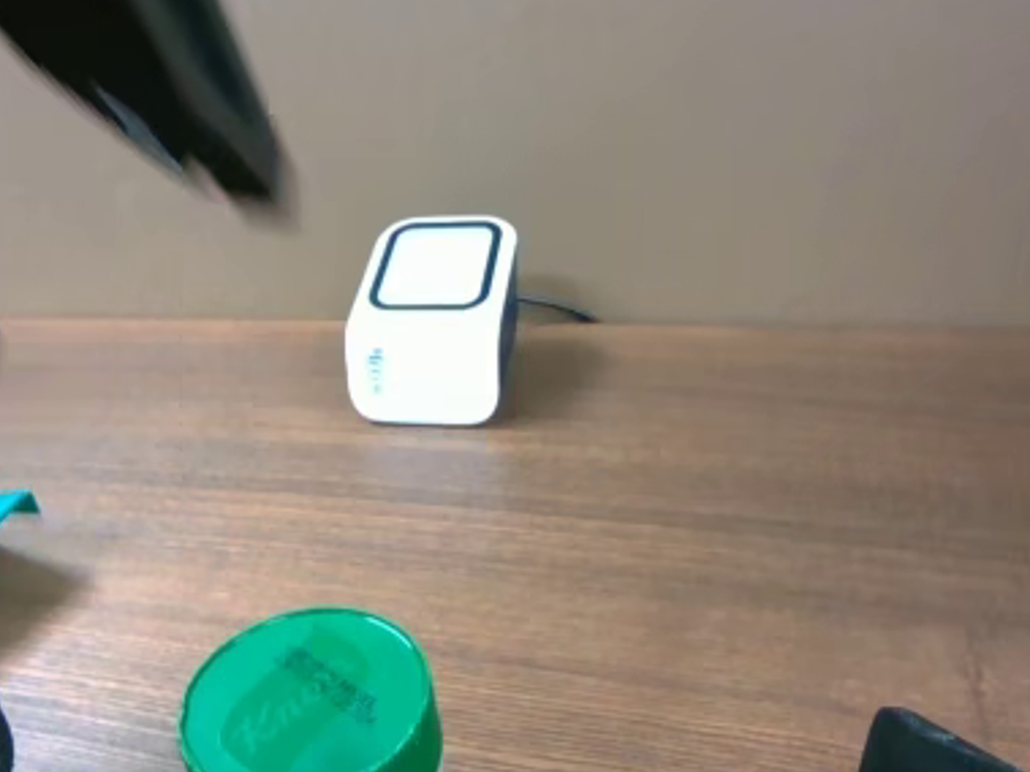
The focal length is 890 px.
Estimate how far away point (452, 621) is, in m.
0.37
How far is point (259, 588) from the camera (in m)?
0.40
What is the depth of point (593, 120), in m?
0.56
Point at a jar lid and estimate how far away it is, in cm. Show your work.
Pixel: (308, 727)
Endpoints: (187, 762), (435, 712)
Size in pixels = sqrt((435 - 187)**2 + (762 - 712)**2) = 253 px
Actual size ~ 6.0 cm
Distance from the camera = focal length * actual size / size in pixels = 890 * 6.0 / 253 = 21.1 cm
